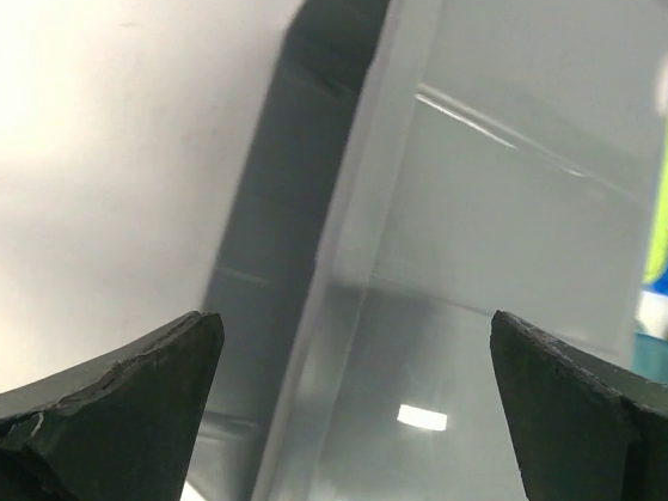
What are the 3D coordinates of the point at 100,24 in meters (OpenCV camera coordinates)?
(-0.188, -0.182, 0.387)

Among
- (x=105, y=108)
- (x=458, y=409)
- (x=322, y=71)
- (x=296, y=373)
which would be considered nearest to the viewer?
(x=296, y=373)

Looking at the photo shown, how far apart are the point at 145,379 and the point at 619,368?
100mm

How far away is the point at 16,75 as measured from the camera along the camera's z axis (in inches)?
14.34

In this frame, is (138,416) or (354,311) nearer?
(138,416)

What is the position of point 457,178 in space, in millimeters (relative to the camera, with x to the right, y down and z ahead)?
(47, -27, 176)

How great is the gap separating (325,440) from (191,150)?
31.8 centimetres

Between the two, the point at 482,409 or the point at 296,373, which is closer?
the point at 296,373

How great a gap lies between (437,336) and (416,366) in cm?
1.4

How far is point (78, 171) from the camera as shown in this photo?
0.376 metres

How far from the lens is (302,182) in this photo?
44.4cm

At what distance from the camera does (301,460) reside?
0.150 m

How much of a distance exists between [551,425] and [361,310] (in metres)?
0.073

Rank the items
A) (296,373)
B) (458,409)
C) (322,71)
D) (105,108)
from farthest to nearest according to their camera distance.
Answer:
(322,71)
(105,108)
(458,409)
(296,373)

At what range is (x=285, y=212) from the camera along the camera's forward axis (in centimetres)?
43.7

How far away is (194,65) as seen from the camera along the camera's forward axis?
41.3 centimetres

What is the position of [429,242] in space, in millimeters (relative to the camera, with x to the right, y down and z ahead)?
(35, -3, 171)

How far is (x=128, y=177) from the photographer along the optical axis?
389 millimetres

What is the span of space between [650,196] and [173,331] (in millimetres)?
219

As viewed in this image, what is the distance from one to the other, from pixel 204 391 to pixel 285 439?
1.19 inches

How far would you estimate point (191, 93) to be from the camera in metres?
0.410

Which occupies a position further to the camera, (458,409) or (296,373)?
(458,409)

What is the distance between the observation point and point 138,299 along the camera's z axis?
1.273 ft
